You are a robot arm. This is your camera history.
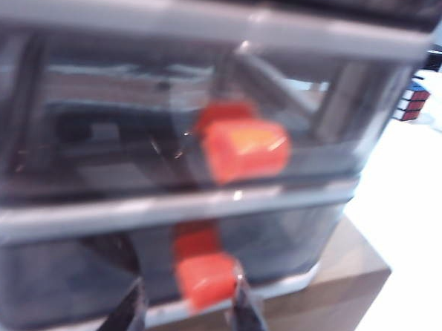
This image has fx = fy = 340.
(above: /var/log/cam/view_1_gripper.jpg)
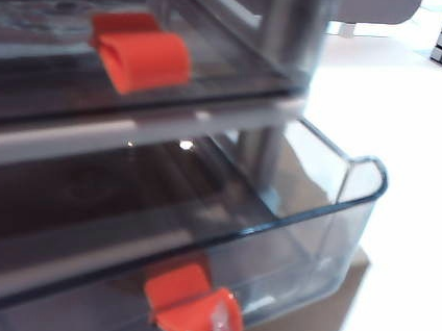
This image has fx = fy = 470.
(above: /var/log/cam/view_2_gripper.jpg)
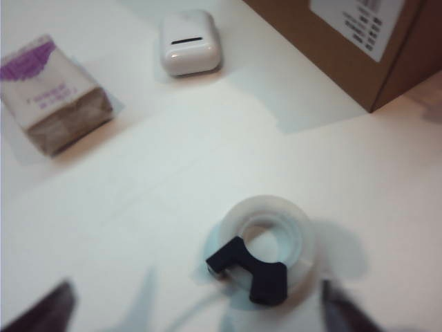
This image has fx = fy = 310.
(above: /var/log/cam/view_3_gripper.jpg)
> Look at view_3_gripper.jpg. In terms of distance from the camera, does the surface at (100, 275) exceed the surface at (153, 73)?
nope
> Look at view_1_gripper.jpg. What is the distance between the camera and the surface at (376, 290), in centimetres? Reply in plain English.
That's 17.2 cm.
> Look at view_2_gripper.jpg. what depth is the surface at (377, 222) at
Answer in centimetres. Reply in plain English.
33.8 cm.
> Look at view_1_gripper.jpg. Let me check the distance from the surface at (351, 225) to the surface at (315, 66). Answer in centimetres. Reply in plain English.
I get 12.3 cm.
